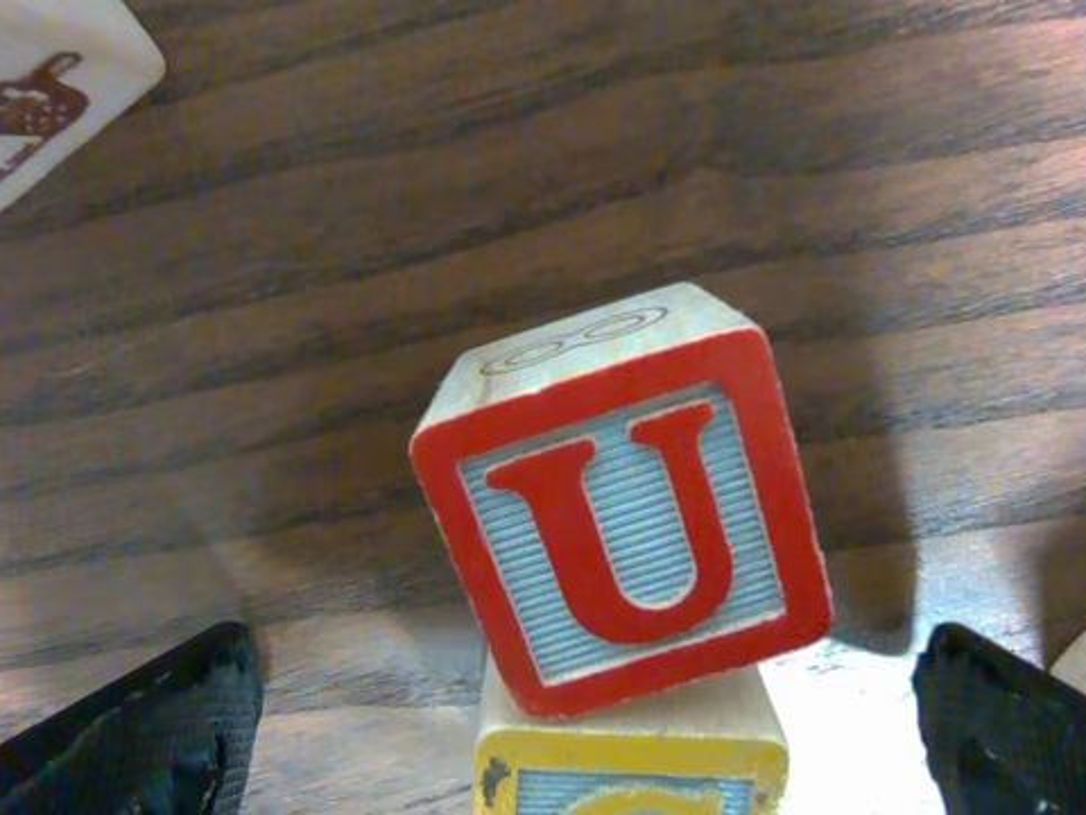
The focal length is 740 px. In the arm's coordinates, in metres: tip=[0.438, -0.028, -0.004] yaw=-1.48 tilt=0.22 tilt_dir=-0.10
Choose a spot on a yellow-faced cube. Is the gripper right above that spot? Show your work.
Yellow-faced cube: at (634, 770)
Going straight down, the gripper lands at: (573, 651)
Gap right in the picture ≈ 0.005 m
Gap up in the picture ≈ 0.007 m (measured parallel to the ground, though from here the point appears below the landing spot)
Picture right, in the arm's axes = (cos(yaw), sin(yaw)) = (cos(-1.48), sin(-1.48)) = (0.091, -0.996)
Picture up, in the arm's axes = (-sin(yaw), cos(yaw)) = (0.996, 0.091)
Move = gap right × picture right + gap up × picture up = 0.005 × (0.091, -0.996) + 0.007 × (0.996, 0.091) = (0.007, -0.004) m
Target = tip + move = (0.438, -0.028) + (0.007, -0.004) = (0.445, -0.032) m
Distance to move = √(0.007² + (-0.004)²) = 0.008 m
Lined up (within 0.02 m)? 0.008 < 0.02, so yes
